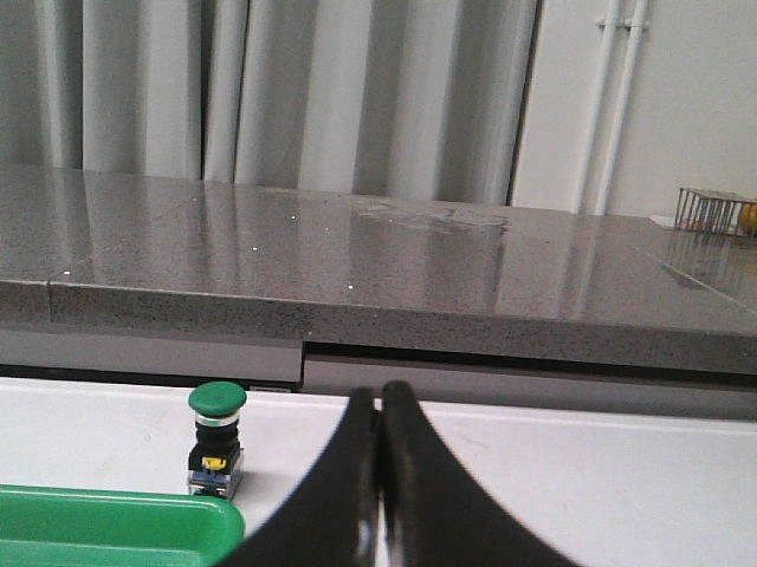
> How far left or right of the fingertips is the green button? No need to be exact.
My estimate is 11 cm left.
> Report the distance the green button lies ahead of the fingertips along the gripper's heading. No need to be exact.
Something like 24 cm.
